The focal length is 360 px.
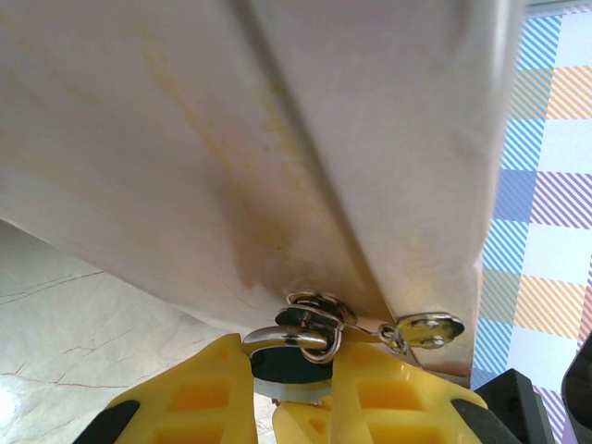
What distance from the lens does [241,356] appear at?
8.0 centimetres

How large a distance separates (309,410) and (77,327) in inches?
3.33

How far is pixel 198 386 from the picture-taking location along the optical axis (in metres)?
0.070

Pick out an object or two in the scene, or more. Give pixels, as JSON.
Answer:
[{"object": "metal hasp ring", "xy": [319, 310]}]

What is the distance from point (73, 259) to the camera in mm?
120

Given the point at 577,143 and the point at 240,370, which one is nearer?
the point at 240,370

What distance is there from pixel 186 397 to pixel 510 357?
0.694 meters

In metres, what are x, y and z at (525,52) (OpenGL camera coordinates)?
(0.411, 0.299, -0.628)

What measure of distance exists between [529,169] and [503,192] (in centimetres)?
5.4

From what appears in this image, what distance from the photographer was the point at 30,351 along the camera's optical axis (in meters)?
0.112

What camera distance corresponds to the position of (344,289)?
2.95 inches

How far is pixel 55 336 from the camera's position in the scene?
4.65 inches

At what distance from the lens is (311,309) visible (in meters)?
0.077

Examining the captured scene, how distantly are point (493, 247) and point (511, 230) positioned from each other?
0.041 meters

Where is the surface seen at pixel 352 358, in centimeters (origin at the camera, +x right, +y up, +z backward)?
(1.3, -2.9, -7.8)

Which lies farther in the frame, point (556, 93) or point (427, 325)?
point (556, 93)

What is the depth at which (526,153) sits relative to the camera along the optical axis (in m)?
0.617

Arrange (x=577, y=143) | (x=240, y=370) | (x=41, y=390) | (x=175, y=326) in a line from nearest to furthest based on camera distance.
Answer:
(x=240, y=370)
(x=41, y=390)
(x=175, y=326)
(x=577, y=143)
